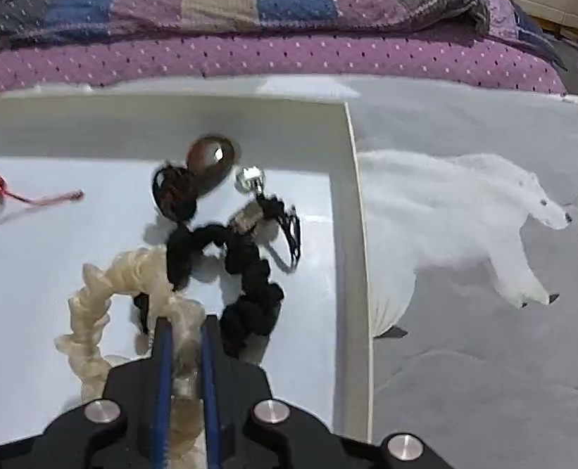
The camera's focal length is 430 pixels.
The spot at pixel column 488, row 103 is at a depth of 0.300 m.
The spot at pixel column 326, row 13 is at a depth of 0.808 m.
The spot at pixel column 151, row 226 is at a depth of 0.211 m.
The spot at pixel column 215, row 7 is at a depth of 0.804 m.
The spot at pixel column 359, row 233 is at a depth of 0.186 m.
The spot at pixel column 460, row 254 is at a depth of 0.218 m.
